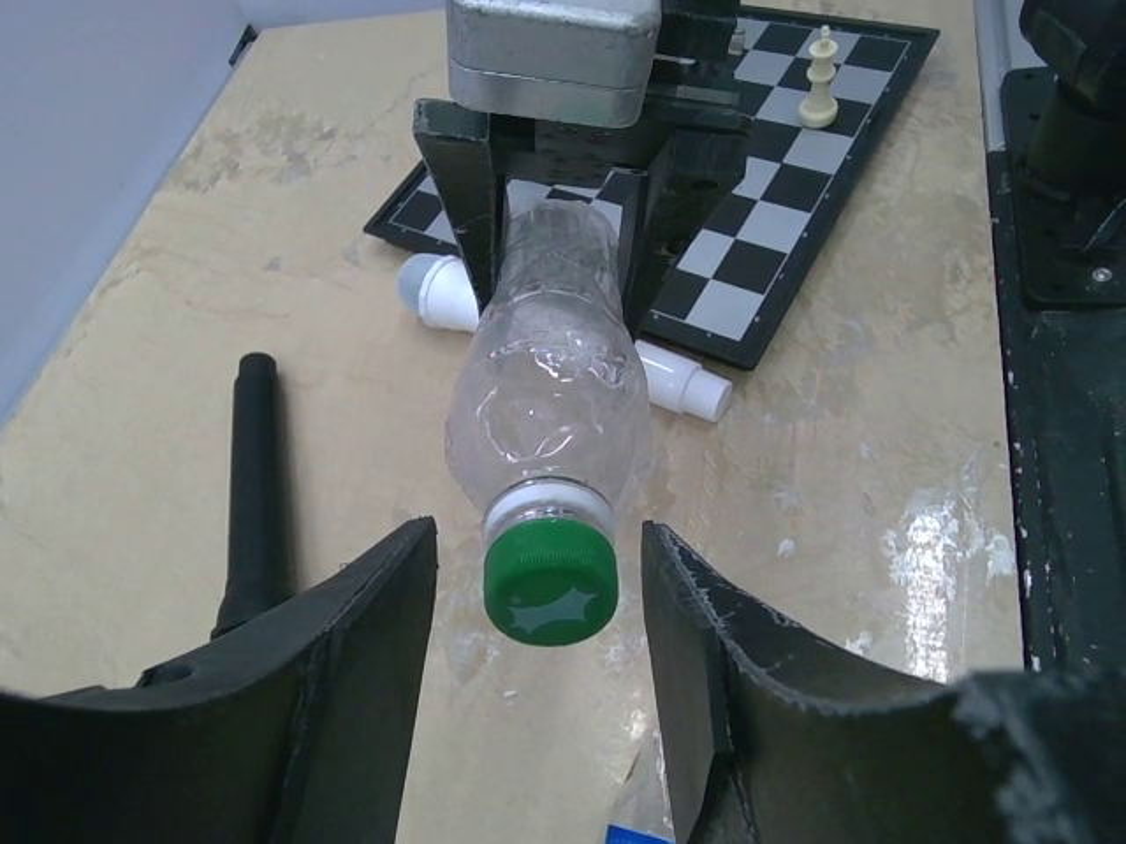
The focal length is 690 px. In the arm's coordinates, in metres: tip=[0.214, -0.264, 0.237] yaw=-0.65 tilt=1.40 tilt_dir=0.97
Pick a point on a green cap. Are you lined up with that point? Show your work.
Green cap: pixel (549, 567)
Where the gripper would land, going straight down: (536, 540)
Offset right in the picture ≈ 0.004 m
Offset up in the picture ≈ -0.008 m
Picture right, in the arm's axes = (cos(yaw), sin(yaw)) = (cos(-0.65), sin(-0.65)) = (0.796, -0.605)
Picture up, in the arm's axes = (-sin(yaw), cos(yaw)) = (0.605, 0.796)
Move = offset right × picture right + offset up × picture up = 0.004 × (0.796, -0.605) + (-0.008) × (0.605, 0.796) = (-0.002, -0.009) m
New position = tip + move = (0.214, -0.264) + (-0.002, -0.009) = (0.212, -0.273) m
Distance to move = √((-0.002)² + (-0.009)²) = 0.009 m
Lined up (within 0.02 m)? 0.009 < 0.02, so yes
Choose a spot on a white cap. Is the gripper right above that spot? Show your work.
White cap: pixel (435, 289)
Where the gripper would land, going straight down: (536, 540)
Offset right in the picture ≈ -0.124 m
Offset up in the picture ≈ 0.250 m
Picture right, in the arm's axes = (cos(yaw), sin(yaw)) = (cos(-0.65), sin(-0.65)) = (0.796, -0.605)
Picture up, in the arm's axes = (-sin(yaw), cos(yaw)) = (0.605, 0.796)
Move = offset right × picture right + offset up × picture up = -0.124 × (0.796, -0.605) + 0.250 × (0.605, 0.796) = (0.053, 0.274) m
New position = tip + move = (0.214, -0.264) + (0.053, 0.274) = (0.267, 0.010) m
Distance to move = √(0.053² + 0.274²) = 0.279 m
Lined up (within 0.02 m)? 0.279 ≥ 0.02, so no
